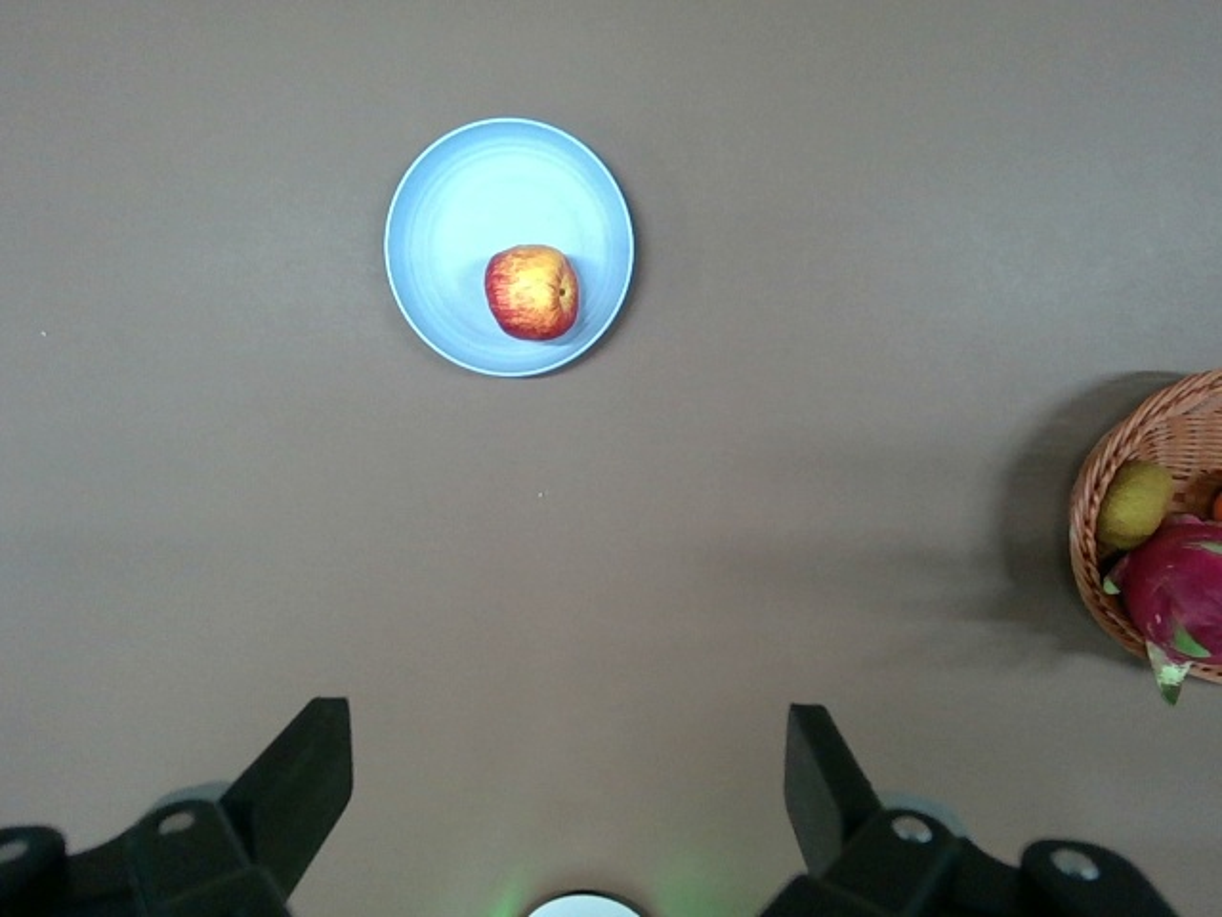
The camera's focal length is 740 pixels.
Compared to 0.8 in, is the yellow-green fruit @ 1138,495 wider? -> yep
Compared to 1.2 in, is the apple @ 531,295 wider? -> yep
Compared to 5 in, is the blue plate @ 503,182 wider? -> yep
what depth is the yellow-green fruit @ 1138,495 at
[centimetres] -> about 55.8 cm
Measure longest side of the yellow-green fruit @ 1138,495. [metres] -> about 0.068 m
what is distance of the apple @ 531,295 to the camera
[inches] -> about 21.4 in
